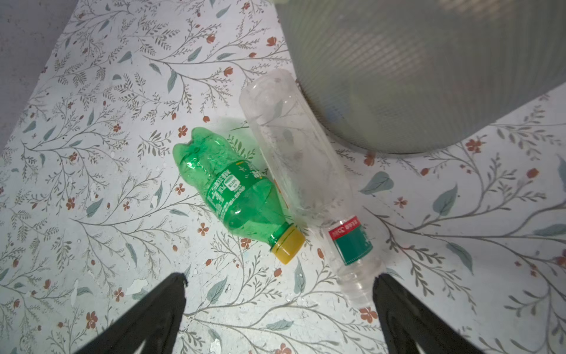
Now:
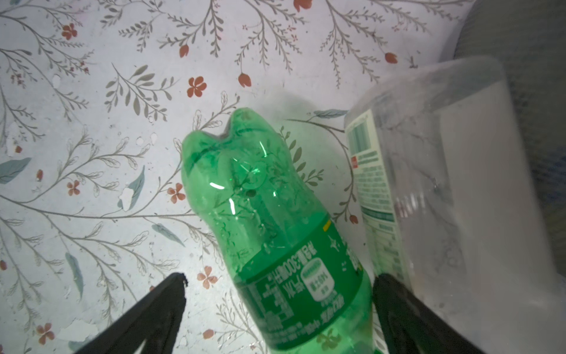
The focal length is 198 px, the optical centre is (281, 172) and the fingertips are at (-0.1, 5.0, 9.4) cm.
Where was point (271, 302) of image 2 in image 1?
[215, 199]
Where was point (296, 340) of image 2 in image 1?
[227, 210]
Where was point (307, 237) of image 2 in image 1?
[226, 167]
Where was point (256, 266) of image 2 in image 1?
[208, 187]
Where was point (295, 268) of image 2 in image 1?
[221, 181]
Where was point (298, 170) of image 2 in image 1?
[241, 153]
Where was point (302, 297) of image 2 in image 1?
[226, 191]
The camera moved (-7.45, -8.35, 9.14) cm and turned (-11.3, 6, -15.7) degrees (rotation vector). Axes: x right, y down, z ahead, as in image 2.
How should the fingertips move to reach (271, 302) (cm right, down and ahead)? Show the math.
Same point in image 1: (215, 199)
Lens distortion: small
With the camera's turn undone = (215, 199) rotated by (11.3, -6, 15.7) degrees = (191, 138)
Disparity in y = 138 − 302 = -164 px
Pixels from centre = 138 − 172 = -34 px
Depth = (focal length × move down − pixels from centre × move ahead) / disparity = (198 × (-8.35) − (-34) × 9.14) / (-164) = (-1653.3 − (-310.76)) / (-164) = -1342.54 / (-164) = 8.2 cm
Right of the camera ≈ -0.4 cm
Down from the camera ≈ 5.1 cm
Offset = (right, down, depth) − fingertips = (-0.4, 5.1, 8.2) − (-0.1, 5.0, 9.4) = (-0.3, 0.1, -1.2) cm
Between the fingers? yes
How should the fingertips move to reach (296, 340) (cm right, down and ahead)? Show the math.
Same point in image 1: (227, 210)
Lens distortion: small
With the camera's turn undone = (227, 210) rotated by (11.3, -6, 15.7) degrees = (202, 152)
Disparity in y = 152 − 340 = -188 px
Pixels from centre = 152 − 172 = -20 px
Depth = (focal length × move down − pixels from centre × move ahead) / disparity = (198 × (-8.35) − (-20) × 9.14) / (-188) = (-1653.3 − (-182.8)) / (-188) = -1470.5 / (-188) = 7.8 cm
Right of the camera ≈ 0.6 cm
Down from the camera ≈ 6.2 cm
Offset = (right, down, depth) − fingertips = (0.6, 6.2, 7.8) − (-0.1, 5.0, 9.4) = (0.7, 1.2, -1.6) cm
Between the fingers? yes
